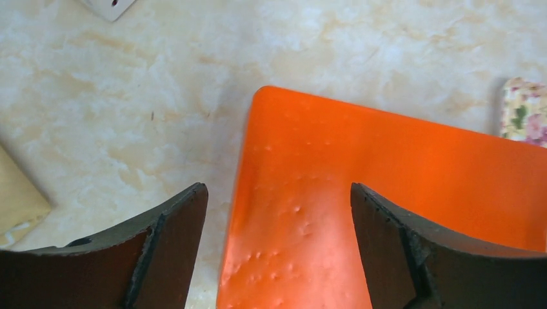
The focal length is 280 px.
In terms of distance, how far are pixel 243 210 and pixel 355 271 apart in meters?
0.112

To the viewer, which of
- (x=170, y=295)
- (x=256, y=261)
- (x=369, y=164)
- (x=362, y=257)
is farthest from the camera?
(x=369, y=164)

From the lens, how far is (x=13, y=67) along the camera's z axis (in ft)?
0.862

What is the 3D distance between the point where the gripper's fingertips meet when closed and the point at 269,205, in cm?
8.9

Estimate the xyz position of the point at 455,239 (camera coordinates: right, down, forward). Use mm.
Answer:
(48, 23, 75)

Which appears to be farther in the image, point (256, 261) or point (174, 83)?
point (174, 83)

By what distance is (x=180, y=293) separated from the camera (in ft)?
0.367

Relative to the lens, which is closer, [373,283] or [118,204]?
[373,283]

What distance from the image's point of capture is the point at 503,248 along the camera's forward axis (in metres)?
0.070

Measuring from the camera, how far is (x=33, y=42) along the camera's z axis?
0.268 metres

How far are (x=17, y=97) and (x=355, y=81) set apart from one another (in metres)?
0.349

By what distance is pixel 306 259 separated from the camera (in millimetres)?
235

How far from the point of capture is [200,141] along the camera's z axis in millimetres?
291

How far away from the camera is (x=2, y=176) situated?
0.235m

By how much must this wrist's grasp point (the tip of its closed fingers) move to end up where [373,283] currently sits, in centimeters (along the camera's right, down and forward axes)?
(3.9, 3.4, -3.5)

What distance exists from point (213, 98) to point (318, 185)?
146 millimetres

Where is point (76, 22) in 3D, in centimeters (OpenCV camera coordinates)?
(-20.4, -13.4, 27.8)

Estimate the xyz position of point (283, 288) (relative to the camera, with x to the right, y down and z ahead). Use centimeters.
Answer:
(0.4, 11.1, 23.0)

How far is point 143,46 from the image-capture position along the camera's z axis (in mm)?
289

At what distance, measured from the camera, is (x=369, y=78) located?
33.9 cm

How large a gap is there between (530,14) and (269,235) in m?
0.496

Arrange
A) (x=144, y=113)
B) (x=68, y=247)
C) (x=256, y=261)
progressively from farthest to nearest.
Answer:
1. (x=144, y=113)
2. (x=256, y=261)
3. (x=68, y=247)

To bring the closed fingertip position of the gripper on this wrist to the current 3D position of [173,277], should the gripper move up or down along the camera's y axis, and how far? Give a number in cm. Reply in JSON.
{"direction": "down", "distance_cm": 2.7}

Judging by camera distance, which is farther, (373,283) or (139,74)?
(139,74)

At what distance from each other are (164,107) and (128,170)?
7.3 cm

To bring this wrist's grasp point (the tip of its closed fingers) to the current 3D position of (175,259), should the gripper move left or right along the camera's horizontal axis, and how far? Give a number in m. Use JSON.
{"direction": "left", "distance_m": 0.039}

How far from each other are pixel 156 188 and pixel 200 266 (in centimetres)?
9.0
